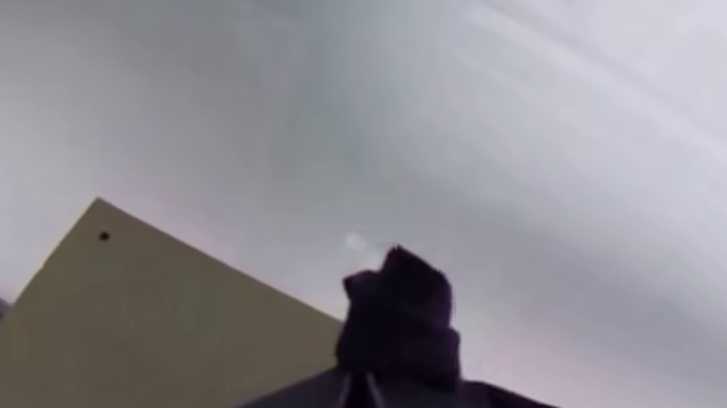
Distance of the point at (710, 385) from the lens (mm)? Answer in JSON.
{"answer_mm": 438}

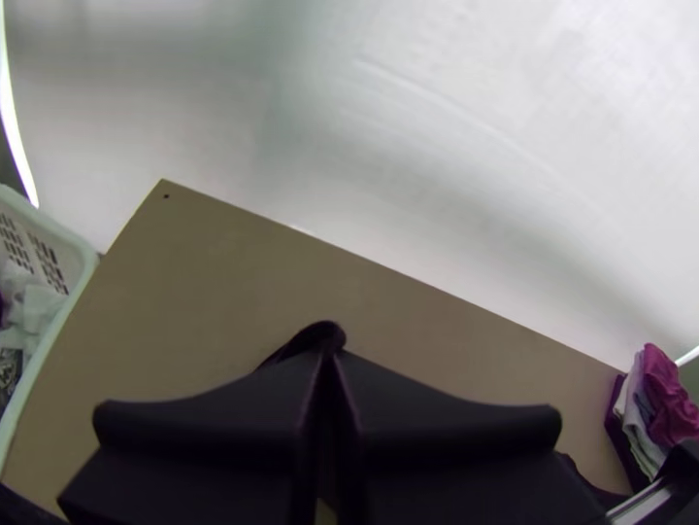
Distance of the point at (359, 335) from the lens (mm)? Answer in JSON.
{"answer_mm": 375}

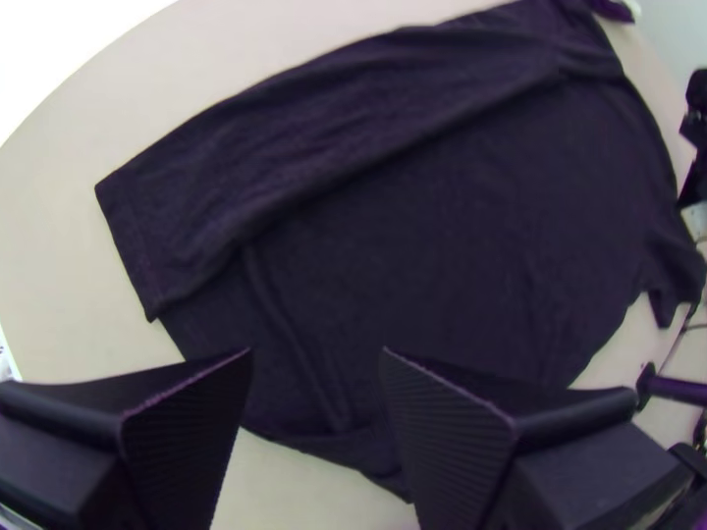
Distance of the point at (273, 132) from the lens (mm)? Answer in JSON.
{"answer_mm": 268}

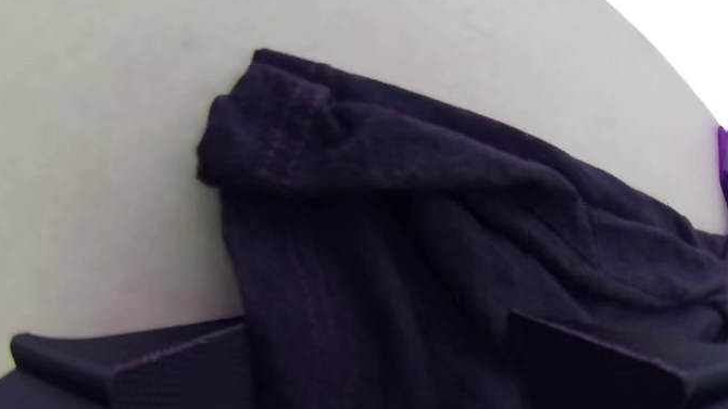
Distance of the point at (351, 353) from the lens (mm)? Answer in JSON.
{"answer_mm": 106}

